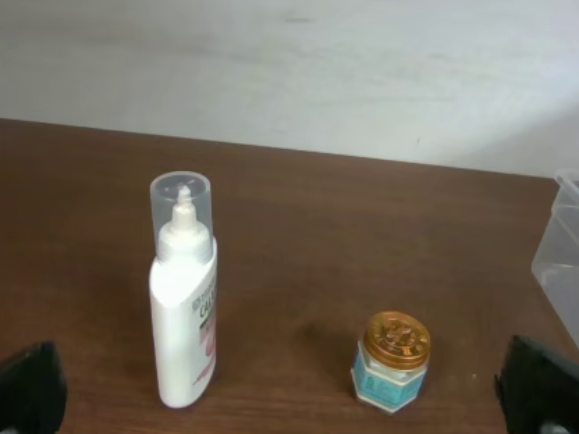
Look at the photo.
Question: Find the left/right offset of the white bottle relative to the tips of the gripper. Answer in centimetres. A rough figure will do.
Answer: left: 5 centimetres

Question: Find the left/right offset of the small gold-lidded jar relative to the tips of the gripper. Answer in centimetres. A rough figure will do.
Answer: right: 6 centimetres

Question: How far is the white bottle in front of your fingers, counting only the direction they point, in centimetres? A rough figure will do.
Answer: 12 centimetres

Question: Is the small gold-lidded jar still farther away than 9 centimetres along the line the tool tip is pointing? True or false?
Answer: true

